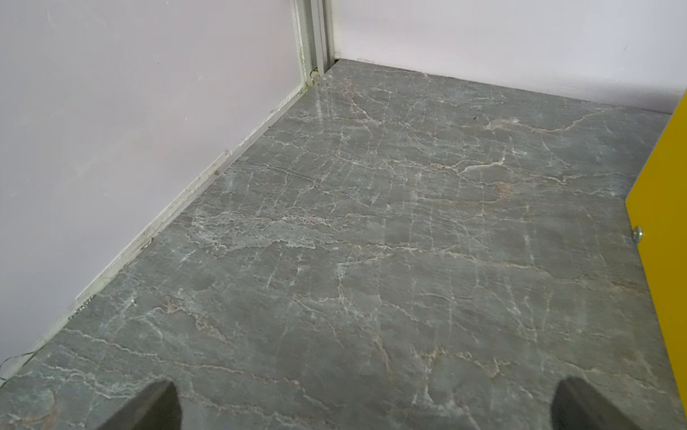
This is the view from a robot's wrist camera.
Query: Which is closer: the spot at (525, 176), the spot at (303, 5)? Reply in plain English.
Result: The spot at (525, 176), by the look of it.
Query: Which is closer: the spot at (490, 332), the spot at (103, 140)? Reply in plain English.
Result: The spot at (490, 332), by the look of it.
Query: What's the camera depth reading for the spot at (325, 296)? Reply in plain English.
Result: The camera is 237mm from the spot at (325, 296).
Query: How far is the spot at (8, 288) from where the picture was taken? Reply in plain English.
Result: It's about 244mm away.
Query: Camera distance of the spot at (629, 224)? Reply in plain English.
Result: Its depth is about 255mm.
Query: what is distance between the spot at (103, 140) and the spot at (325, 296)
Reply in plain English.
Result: Looks like 190mm.
